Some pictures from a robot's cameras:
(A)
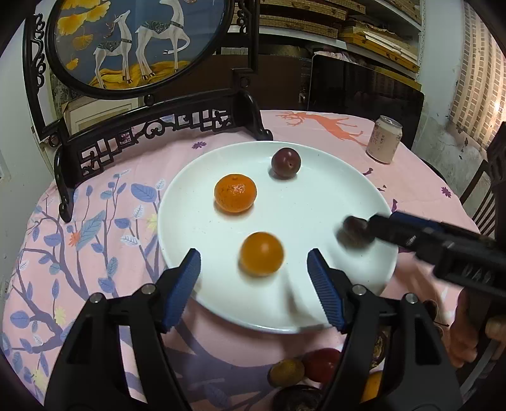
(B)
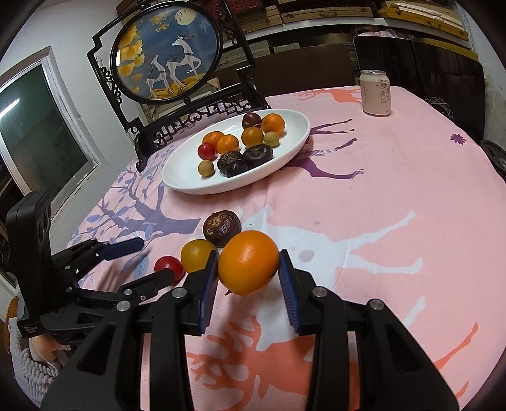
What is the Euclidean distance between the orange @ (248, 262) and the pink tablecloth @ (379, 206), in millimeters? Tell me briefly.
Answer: About 147 mm.
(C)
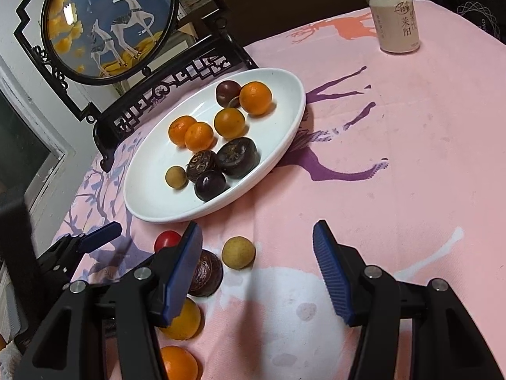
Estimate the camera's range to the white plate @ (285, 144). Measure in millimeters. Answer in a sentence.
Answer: It's 198 mm away.
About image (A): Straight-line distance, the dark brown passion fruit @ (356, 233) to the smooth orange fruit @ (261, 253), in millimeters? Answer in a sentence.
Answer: It's about 101 mm.
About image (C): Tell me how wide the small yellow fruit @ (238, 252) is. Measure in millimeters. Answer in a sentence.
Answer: That'd be about 25 mm.
